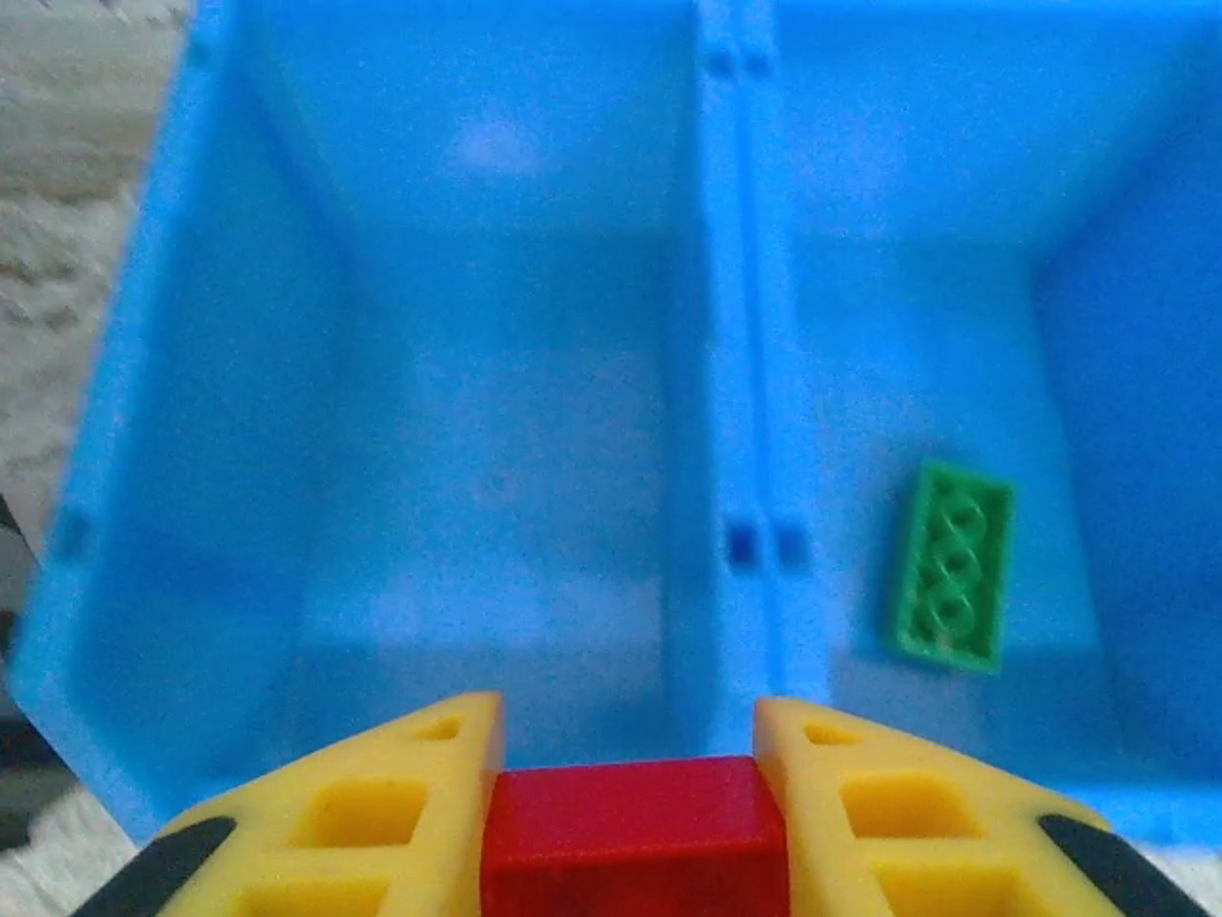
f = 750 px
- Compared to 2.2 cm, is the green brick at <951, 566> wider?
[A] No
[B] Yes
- B
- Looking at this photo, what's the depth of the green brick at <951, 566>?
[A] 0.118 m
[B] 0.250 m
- B
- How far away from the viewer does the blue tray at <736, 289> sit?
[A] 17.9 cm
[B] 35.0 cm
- A
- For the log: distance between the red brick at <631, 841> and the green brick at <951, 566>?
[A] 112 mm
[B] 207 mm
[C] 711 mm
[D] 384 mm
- B
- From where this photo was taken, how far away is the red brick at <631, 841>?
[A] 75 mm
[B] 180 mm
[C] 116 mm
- A
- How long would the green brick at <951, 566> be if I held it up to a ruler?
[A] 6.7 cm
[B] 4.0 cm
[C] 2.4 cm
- A
